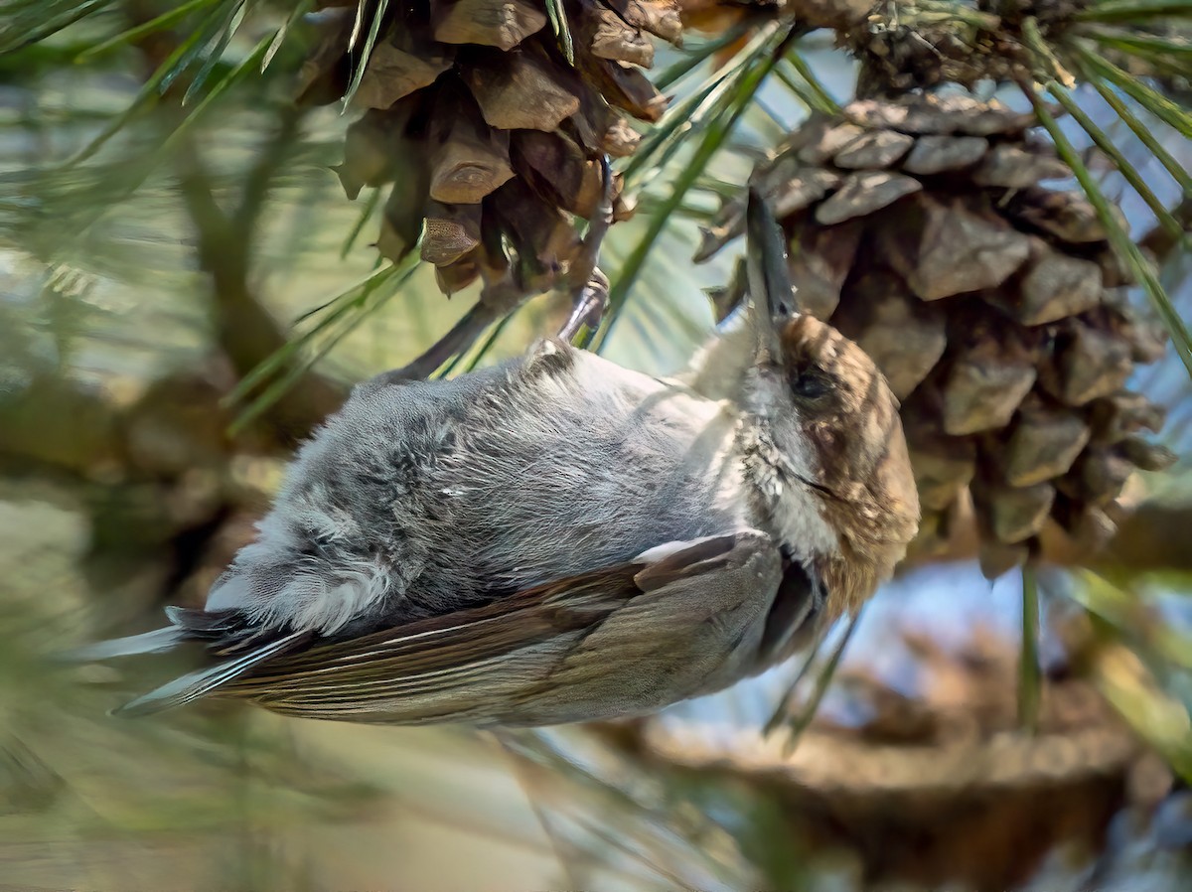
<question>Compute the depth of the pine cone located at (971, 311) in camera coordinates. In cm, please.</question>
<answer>About 17.8 centimetres</answer>
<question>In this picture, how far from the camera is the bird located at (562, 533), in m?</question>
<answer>About 0.178 metres</answer>
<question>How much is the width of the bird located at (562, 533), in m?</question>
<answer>About 0.041 metres</answer>
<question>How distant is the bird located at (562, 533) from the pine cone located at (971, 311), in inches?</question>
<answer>About 2.0 inches</answer>
